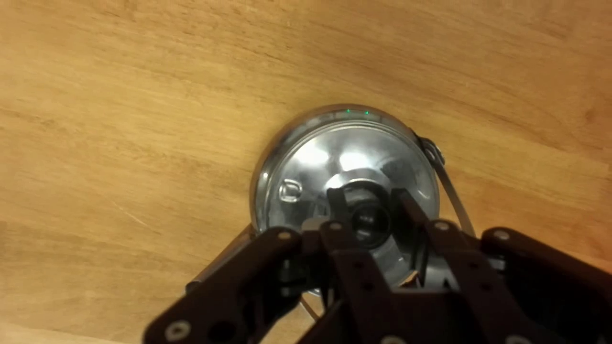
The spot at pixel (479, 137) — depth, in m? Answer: 0.268 metres
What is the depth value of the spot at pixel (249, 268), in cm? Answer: 10.2 centimetres
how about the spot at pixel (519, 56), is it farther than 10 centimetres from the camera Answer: yep
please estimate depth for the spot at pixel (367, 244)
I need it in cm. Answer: 16.4 centimetres
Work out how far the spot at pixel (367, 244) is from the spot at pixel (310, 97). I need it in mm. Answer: 125 millimetres
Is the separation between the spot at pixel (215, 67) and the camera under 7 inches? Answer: nope
